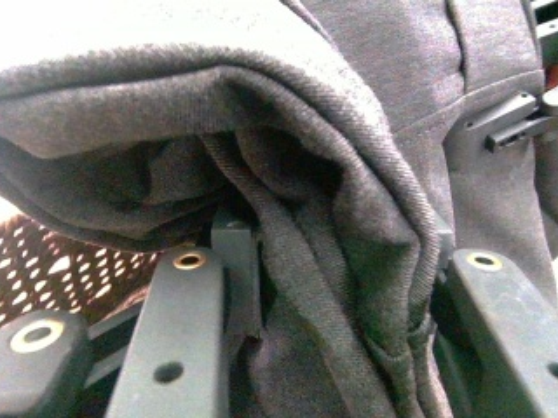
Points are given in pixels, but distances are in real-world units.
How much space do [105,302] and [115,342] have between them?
0.252 metres

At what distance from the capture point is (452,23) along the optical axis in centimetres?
13.0

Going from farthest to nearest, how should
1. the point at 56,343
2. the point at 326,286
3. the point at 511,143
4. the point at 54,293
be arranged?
the point at 54,293 → the point at 511,143 → the point at 326,286 → the point at 56,343

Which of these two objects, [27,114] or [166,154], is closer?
[27,114]

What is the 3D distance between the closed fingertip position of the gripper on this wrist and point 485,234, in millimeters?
105

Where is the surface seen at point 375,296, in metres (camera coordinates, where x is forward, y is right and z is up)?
(0.075, 0.020, -0.018)

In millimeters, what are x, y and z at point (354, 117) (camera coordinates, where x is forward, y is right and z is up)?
(65, 13, 16)

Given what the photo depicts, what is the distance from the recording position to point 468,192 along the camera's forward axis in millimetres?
166

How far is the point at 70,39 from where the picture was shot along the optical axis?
0.065 metres

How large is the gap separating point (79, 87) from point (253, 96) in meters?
0.030

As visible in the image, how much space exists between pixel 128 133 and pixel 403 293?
0.059 m

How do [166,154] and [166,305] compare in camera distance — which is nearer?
[166,305]

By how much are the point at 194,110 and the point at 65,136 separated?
0.079ft

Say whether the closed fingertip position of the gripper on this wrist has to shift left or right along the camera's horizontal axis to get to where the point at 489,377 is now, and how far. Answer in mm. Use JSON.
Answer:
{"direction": "right", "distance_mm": 24}

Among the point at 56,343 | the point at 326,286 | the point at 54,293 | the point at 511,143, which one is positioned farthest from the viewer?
the point at 54,293

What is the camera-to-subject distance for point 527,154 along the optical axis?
167 mm

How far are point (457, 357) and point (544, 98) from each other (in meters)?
0.131

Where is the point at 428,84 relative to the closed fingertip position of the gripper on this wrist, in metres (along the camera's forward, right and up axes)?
(0.014, 0.040, 0.036)

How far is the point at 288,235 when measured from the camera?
0.260 feet

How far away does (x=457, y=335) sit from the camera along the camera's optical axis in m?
0.072

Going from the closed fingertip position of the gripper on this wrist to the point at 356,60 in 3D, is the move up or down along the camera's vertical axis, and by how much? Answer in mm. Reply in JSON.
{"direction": "up", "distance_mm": 39}

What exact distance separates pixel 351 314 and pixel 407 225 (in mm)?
23

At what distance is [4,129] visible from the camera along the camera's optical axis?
0.229 ft

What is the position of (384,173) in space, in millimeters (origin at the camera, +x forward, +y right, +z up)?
(69, 19, 7)

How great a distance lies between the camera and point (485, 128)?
0.145 meters

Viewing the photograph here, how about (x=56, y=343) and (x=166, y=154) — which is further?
(x=166, y=154)

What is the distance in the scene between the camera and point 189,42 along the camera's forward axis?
6.3 cm
